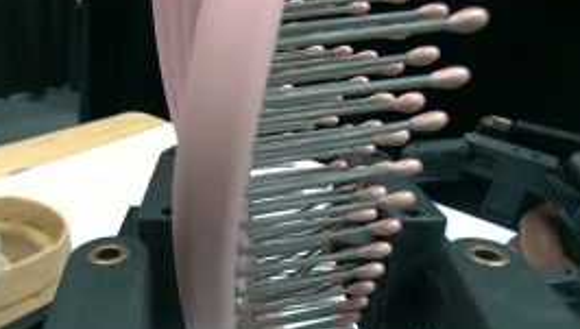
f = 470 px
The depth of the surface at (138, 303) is 6.3 centimeters.
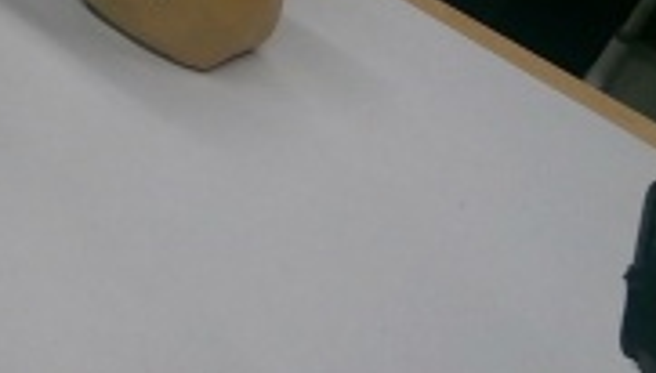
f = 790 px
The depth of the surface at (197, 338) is 19.6 centimeters.
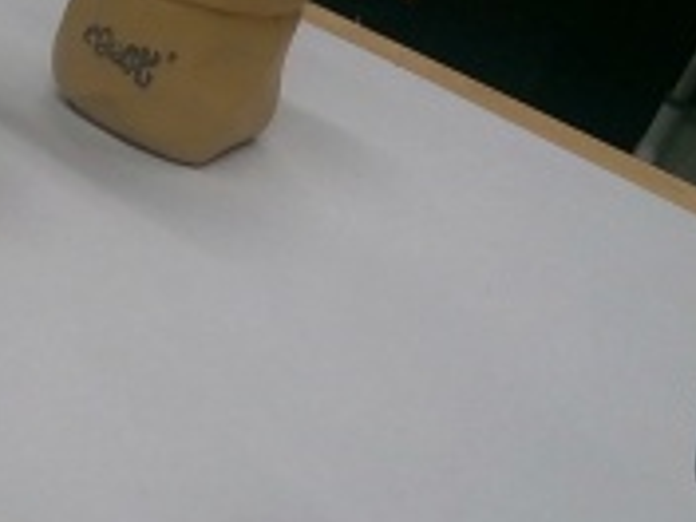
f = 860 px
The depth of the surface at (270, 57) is 30.2 centimeters.
